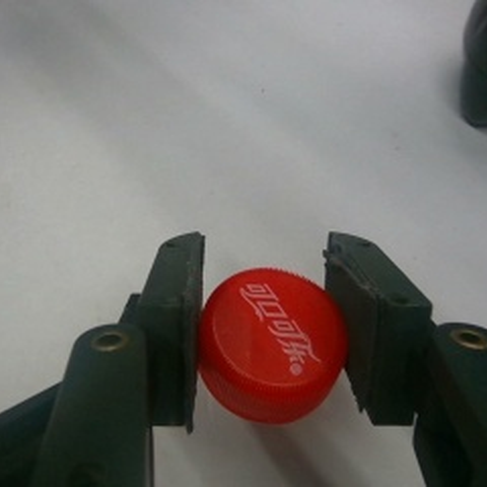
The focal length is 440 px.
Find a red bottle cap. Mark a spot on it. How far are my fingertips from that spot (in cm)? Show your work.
Where the fingertips would meet: at (261, 268), depth ≈ 11.2 cm
Red bottle cap: at (270, 341), depth ≈ 8.1 cm
Ahead = object depth - fingertip depth = 8.1 - 11.2 = -3.1 cm
Right of the fingertips ≈ -0.1 cm
Down from the fingertips ≈ 1.2 cm
Total distance = √(ahead² + right² + down²) = √((-3.1)² + (-0.1)² + 1.2²) = 3.3 cm
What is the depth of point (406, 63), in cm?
16.7
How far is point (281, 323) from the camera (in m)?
0.083
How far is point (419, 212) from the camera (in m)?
0.135
